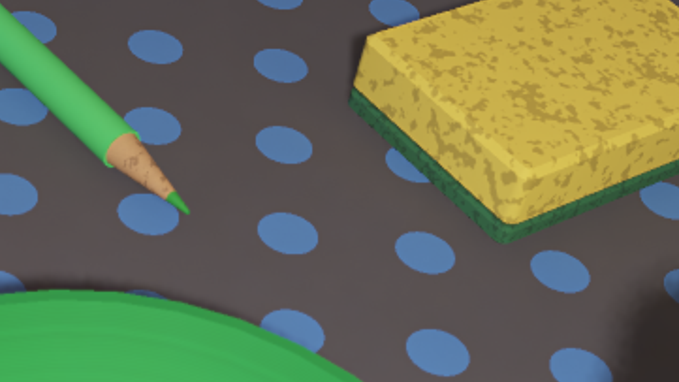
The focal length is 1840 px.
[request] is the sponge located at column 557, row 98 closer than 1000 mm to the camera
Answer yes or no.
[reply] yes
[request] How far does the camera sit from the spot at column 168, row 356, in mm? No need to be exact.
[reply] 382
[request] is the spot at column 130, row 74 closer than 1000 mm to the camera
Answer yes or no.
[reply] yes
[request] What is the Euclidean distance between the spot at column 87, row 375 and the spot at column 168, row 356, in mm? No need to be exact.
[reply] 17
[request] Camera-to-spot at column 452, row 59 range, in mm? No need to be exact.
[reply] 503
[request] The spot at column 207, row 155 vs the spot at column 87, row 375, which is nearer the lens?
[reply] spot at column 87, row 375
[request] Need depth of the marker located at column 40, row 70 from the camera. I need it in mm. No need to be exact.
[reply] 482
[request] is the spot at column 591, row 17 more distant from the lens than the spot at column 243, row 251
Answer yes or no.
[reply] yes
